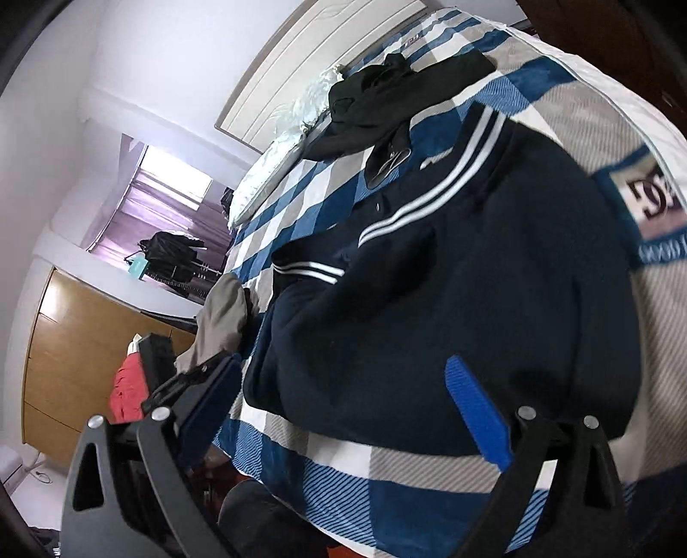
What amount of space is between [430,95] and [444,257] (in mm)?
453

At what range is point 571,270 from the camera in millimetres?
140

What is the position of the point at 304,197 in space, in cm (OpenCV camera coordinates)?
(-13.9, -30.8, 84.3)

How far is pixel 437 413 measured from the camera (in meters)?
0.20

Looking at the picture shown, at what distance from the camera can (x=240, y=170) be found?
2205 millimetres

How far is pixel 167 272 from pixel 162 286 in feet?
0.65

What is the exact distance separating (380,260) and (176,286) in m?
3.20

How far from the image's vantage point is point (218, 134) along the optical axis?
1859 mm

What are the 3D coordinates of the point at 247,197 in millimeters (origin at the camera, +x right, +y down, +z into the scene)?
(-556, -519, 1355)

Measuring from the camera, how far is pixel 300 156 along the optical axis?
1237mm

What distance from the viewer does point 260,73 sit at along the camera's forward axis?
1314 millimetres

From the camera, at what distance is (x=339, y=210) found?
592mm

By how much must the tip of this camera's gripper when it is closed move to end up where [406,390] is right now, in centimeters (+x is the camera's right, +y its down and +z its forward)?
(5.6, 5.9, 10.2)

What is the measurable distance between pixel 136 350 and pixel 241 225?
1130 millimetres

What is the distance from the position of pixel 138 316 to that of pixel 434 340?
265.7 centimetres

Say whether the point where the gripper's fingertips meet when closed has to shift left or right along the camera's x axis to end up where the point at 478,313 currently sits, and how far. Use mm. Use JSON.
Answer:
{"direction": "right", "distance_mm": 113}

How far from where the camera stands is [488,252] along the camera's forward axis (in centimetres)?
21.3

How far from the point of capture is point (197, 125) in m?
1.75

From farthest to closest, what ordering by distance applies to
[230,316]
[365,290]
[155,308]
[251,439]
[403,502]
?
[155,308], [230,316], [251,439], [365,290], [403,502]

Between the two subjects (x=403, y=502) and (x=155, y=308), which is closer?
(x=403, y=502)

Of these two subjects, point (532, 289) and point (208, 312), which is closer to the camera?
point (532, 289)

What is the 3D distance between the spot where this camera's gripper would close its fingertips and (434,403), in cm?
12.6

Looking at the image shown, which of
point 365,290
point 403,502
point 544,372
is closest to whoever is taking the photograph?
point 544,372

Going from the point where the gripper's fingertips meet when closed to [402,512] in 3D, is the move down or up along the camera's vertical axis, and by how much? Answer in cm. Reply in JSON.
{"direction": "down", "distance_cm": 18.4}

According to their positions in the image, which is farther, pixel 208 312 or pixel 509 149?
pixel 208 312

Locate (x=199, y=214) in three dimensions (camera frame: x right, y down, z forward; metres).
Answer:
(-2.591, -1.329, 4.050)

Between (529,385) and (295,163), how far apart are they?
1386 mm
